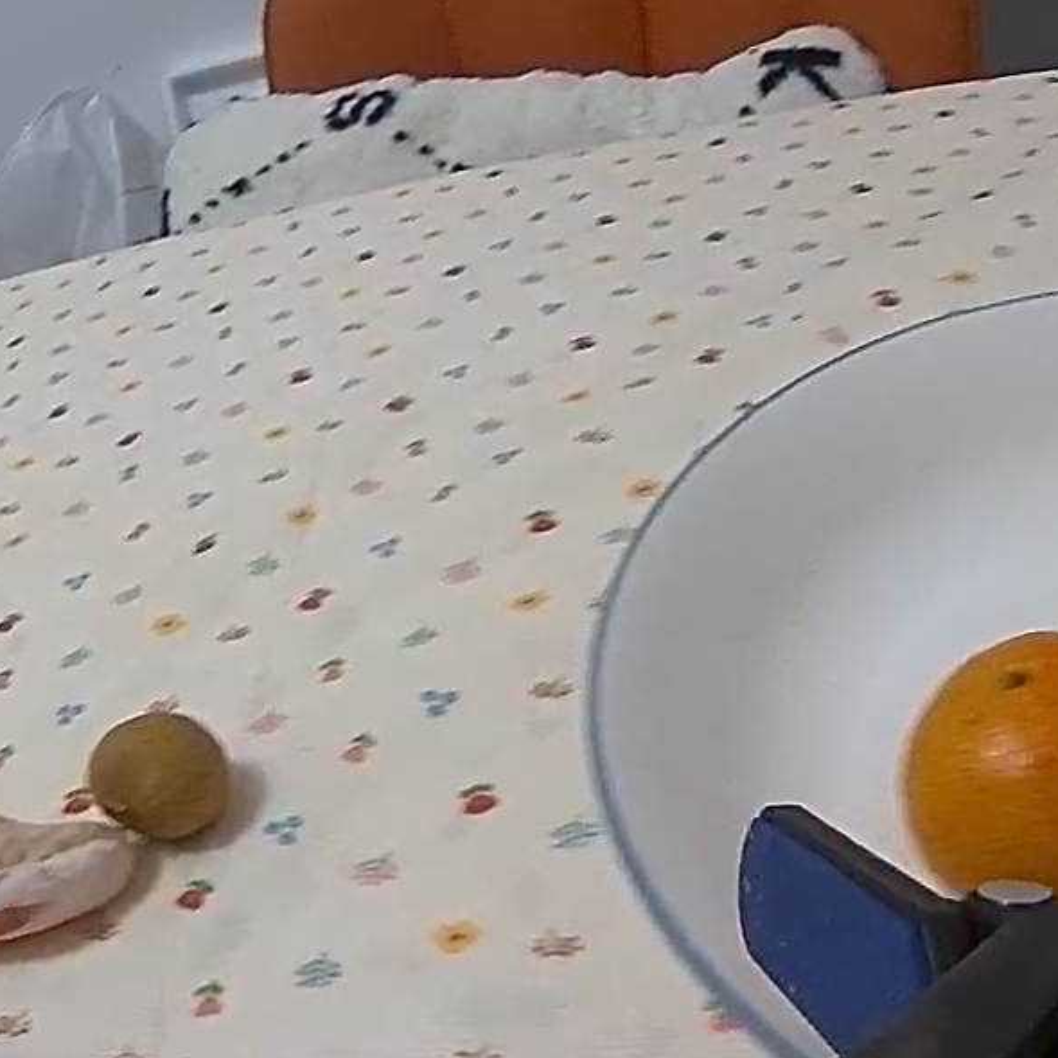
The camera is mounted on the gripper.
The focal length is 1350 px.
The real width of the small round brownish-green fruit seen at (160,771) is roughly 2.8cm.
Relative to the camera, the small round brownish-green fruit seen at (160,771) sits at a depth of 25.0cm.
